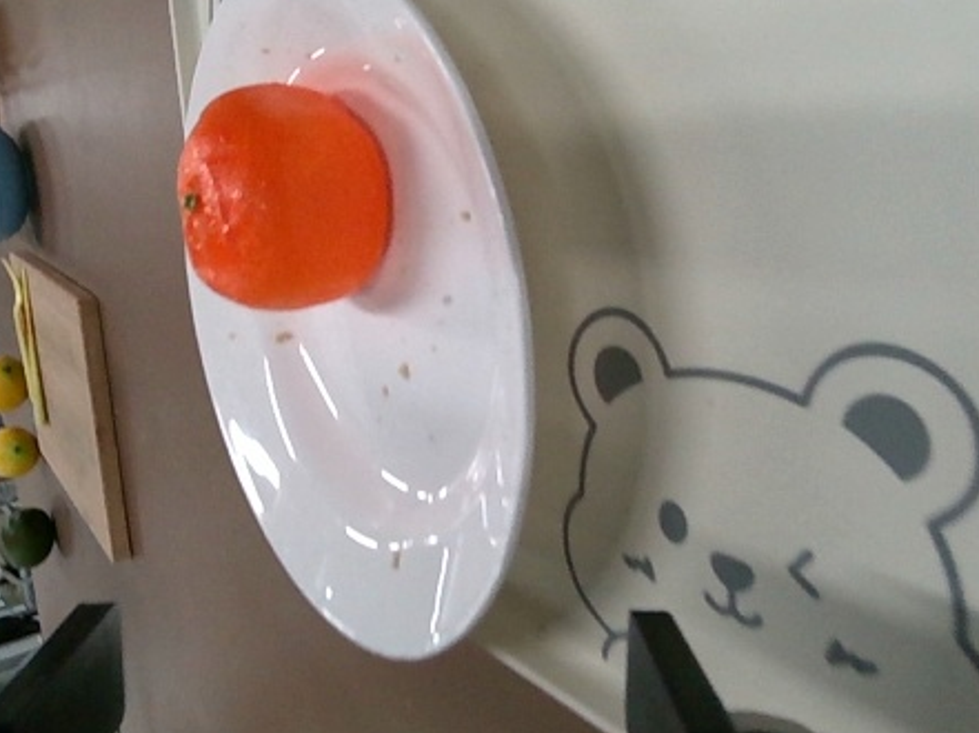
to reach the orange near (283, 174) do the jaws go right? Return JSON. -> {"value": false}
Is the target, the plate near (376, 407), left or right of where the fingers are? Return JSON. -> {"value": "left"}
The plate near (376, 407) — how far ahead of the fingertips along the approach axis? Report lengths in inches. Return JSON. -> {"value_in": 6.1}
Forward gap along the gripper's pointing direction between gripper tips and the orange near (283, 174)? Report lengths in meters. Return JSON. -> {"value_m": 0.103}
